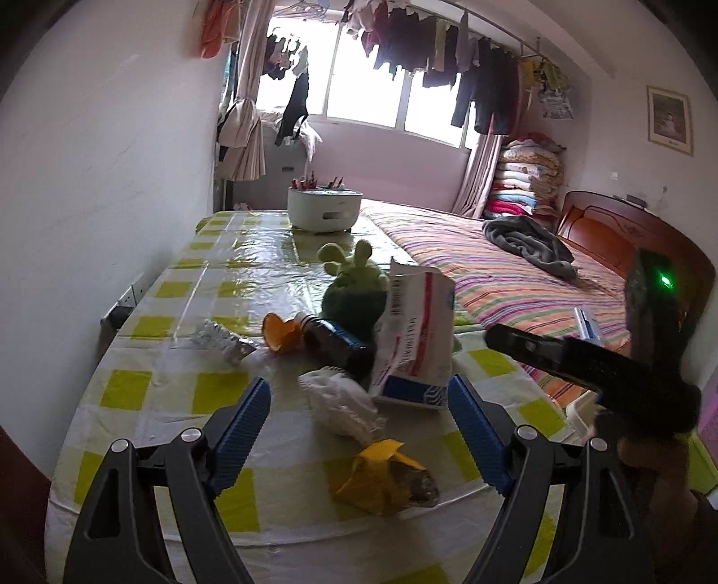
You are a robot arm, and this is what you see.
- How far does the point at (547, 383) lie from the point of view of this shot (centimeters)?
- That's 33.6 cm.
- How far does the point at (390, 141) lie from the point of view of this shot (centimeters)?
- That's 237.0 cm.
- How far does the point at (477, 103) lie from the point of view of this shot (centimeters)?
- That's 184.7 cm.
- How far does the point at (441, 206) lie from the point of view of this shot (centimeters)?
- That's 282.0 cm.
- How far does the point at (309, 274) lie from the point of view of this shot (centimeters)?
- That's 50.3 cm.
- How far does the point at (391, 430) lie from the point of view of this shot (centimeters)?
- That's 23.1 cm.
